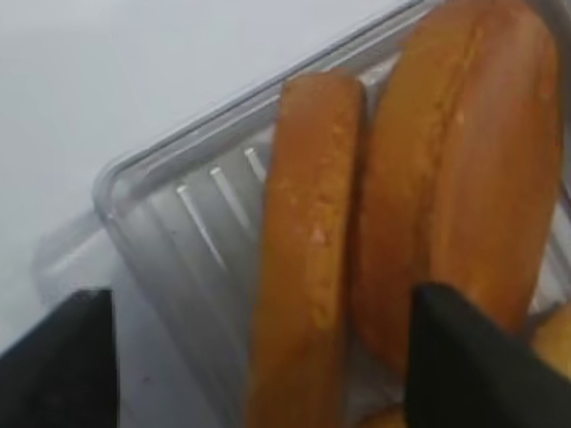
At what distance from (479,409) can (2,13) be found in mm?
179

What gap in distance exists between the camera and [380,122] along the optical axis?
160 mm

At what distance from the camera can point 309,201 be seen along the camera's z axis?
144mm

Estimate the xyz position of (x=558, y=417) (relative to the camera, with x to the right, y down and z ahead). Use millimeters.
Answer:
(27, 20, 81)

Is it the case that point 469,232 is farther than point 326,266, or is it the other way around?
point 469,232

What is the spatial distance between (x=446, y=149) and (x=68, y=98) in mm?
118

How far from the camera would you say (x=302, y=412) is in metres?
0.145

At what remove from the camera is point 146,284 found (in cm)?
23.0

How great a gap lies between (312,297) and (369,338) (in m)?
0.029

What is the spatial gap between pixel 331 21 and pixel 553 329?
103 mm

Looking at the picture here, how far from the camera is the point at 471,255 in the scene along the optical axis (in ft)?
0.553

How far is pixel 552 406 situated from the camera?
84 millimetres

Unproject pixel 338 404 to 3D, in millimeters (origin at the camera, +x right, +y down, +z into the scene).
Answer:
(11, 39, 164)

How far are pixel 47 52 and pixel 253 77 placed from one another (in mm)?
58

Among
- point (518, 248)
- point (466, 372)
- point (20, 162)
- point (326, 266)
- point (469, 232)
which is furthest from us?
point (20, 162)

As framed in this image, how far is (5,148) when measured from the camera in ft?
0.727

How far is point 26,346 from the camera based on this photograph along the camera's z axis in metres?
0.097

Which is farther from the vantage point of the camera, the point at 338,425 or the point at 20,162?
the point at 20,162

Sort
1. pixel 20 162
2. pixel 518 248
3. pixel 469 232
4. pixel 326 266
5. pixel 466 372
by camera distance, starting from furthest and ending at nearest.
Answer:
pixel 20 162
pixel 518 248
pixel 469 232
pixel 326 266
pixel 466 372

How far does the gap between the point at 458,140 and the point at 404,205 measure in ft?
0.053

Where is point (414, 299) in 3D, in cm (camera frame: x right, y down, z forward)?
(1.9, 1.2, 11.8)

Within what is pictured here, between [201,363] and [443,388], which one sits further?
[201,363]

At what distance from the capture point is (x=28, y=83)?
22.0cm
